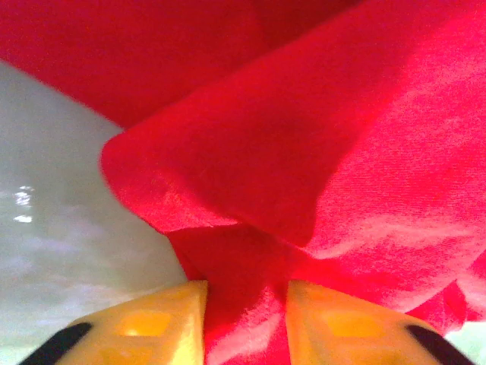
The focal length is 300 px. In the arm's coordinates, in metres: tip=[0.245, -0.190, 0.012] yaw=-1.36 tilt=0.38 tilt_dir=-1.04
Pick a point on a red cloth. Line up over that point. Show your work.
Red cloth: pixel (316, 155)
Where the gripper would land: (246, 275)
Error right in the image ~ 0.016 m
Error up in the image ~ 0.042 m
Image right, in the arm's axes = (cos(yaw), sin(yaw)) = (cos(-1.36), sin(-1.36)) = (0.209, -0.978)
Image up, in the arm's axes = (-sin(yaw), cos(yaw)) = (0.978, 0.209)
Move = error right * image right + error up * image up = 0.016 * (0.209, -0.978) + 0.042 * (0.978, 0.209) = (0.044, -0.007) m
Goal = tip + move = (0.245, -0.190) + (0.044, -0.007) = (0.289, -0.197) m
Length of the move = sqrt(0.044**2 + (-0.007)**2) = 0.045 m
Lined up already (within 0.02 m)? 0.045 >= 0.02, so no
